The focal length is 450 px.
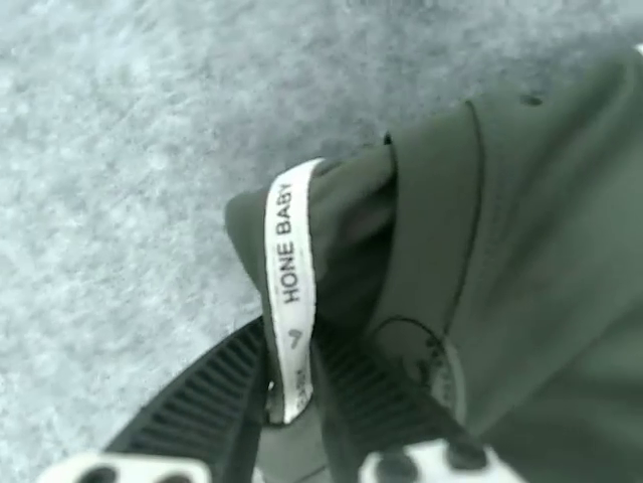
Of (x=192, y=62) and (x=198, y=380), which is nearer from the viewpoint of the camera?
(x=198, y=380)

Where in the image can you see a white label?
(289,262)

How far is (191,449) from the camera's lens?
0.080 m

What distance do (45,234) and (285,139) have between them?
80 mm

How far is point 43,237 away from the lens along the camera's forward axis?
0.141 m

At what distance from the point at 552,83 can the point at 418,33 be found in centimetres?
3.8

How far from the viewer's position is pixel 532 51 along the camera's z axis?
0.392ft

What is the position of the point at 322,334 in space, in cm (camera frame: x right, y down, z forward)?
(0.1, 2.3, 11.6)

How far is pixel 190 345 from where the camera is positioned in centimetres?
14.2

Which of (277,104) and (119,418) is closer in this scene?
(277,104)

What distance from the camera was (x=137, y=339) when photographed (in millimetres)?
143

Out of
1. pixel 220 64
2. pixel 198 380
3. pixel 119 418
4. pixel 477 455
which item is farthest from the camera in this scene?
pixel 119 418

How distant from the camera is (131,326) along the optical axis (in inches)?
5.61

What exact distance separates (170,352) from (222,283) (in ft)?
0.094

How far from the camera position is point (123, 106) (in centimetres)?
13.2

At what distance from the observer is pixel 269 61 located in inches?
4.97

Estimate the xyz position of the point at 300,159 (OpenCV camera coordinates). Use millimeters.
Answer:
(-5, -24, 130)

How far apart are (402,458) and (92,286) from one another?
0.109 m
